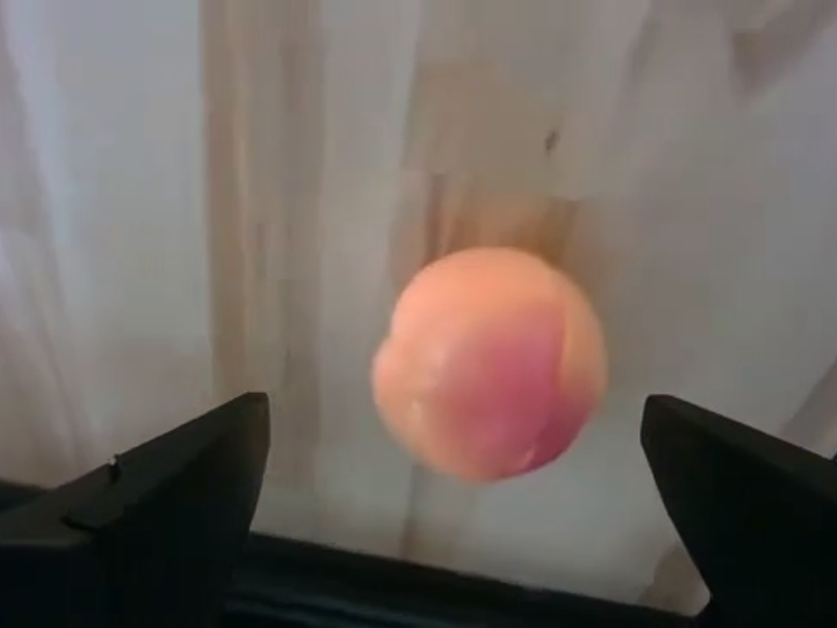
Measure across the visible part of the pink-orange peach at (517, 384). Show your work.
Real size ≈ 5.7 cm
Opposite edges: (396, 303), (583, 428)
Apparent size = √((583 - 396)² + (428 - 303)²) = 225 px
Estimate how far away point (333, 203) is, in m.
0.149
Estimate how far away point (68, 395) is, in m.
0.196
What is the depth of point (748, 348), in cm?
16.5
